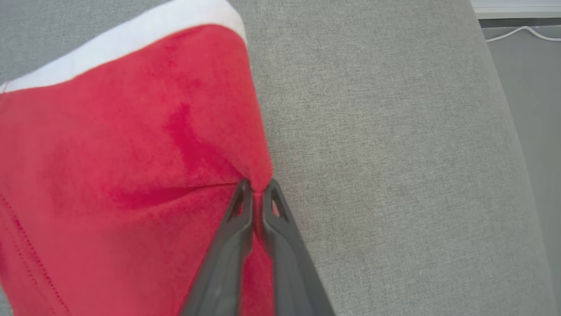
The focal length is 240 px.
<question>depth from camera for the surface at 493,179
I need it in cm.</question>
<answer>21 centimetres</answer>
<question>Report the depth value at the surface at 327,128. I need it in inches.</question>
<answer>7 inches</answer>
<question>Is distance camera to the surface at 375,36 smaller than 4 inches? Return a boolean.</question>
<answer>false</answer>
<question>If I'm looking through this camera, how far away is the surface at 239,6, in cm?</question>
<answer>20 centimetres</answer>
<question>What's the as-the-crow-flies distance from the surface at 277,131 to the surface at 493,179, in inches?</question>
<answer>7 inches</answer>
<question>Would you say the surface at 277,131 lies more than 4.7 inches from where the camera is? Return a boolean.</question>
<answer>true</answer>
